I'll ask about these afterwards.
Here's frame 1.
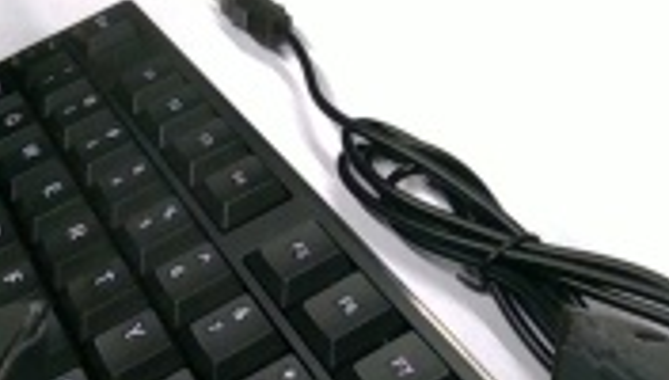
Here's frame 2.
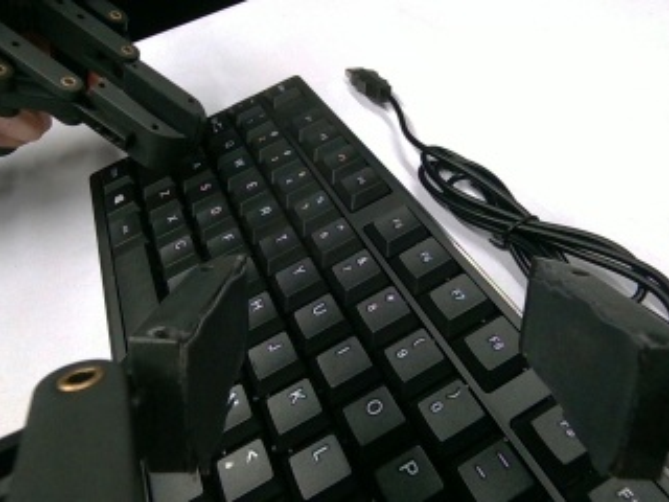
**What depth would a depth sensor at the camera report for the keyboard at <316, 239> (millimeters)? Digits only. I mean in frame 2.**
172

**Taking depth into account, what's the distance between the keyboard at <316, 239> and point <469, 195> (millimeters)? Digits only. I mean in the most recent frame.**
65

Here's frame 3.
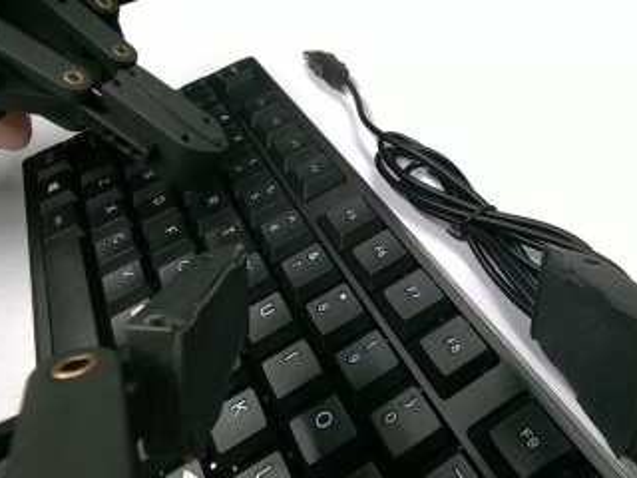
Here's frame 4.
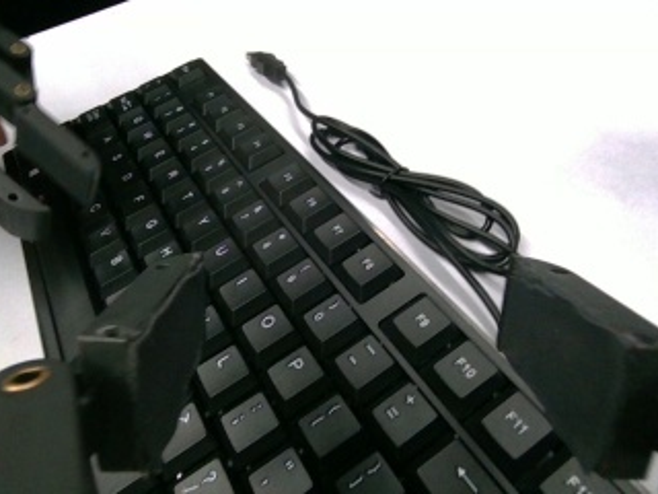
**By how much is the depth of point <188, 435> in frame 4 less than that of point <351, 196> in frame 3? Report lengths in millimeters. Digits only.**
31

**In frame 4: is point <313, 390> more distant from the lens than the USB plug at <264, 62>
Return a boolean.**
false

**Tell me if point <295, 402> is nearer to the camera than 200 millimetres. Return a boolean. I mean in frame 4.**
true

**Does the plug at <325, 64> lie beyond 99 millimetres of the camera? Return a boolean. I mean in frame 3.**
true

